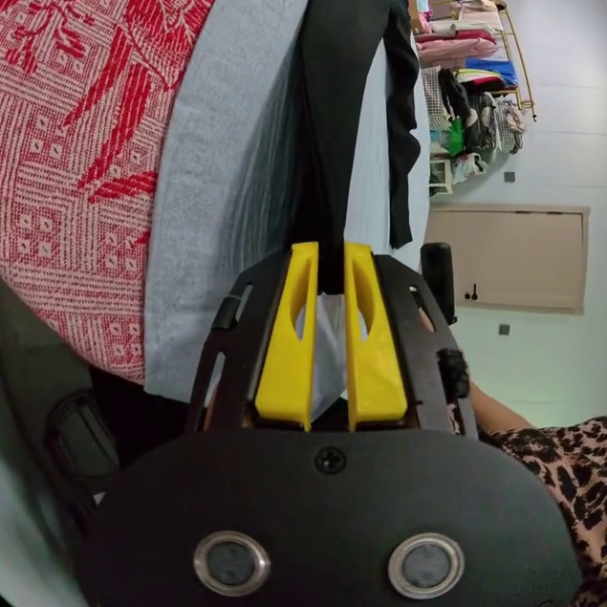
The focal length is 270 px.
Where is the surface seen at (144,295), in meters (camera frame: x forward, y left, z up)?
(0.151, 0.097, 0.001)

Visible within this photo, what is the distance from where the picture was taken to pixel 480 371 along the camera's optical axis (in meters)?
2.39

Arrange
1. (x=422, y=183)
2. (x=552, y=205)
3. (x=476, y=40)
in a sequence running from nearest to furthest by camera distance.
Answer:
1. (x=422, y=183)
2. (x=476, y=40)
3. (x=552, y=205)

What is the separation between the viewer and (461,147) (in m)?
1.67

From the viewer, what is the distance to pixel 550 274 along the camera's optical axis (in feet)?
6.04

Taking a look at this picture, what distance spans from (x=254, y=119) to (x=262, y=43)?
8.3cm

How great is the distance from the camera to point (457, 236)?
2.25 metres

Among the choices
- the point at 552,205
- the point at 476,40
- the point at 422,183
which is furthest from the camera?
the point at 552,205

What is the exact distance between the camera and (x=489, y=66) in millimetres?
1289

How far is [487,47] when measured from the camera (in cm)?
122.5

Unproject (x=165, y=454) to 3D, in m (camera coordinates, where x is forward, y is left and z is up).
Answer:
(0.054, 0.032, -0.036)

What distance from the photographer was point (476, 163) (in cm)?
176.0

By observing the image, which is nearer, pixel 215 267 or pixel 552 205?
pixel 215 267

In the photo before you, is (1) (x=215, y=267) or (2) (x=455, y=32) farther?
(2) (x=455, y=32)

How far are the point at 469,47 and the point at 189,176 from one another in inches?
107.13

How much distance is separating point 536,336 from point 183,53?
3.04 meters

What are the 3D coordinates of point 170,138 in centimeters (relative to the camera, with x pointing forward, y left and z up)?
(13.7, 8.7, 9.8)

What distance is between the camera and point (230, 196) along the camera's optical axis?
189 mm

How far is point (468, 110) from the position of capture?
1363 millimetres

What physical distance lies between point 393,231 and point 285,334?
1.658 ft

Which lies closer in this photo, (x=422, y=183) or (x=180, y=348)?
(x=180, y=348)

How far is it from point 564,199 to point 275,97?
2832mm

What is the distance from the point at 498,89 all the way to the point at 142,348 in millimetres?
2677
